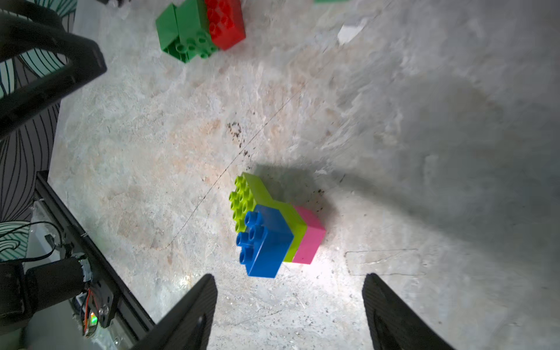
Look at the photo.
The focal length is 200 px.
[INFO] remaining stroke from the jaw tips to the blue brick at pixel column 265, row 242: 2.7 cm
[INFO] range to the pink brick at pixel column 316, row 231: 15.2 cm
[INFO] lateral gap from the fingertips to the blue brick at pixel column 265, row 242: left 1.3 cm
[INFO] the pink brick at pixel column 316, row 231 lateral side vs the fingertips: right
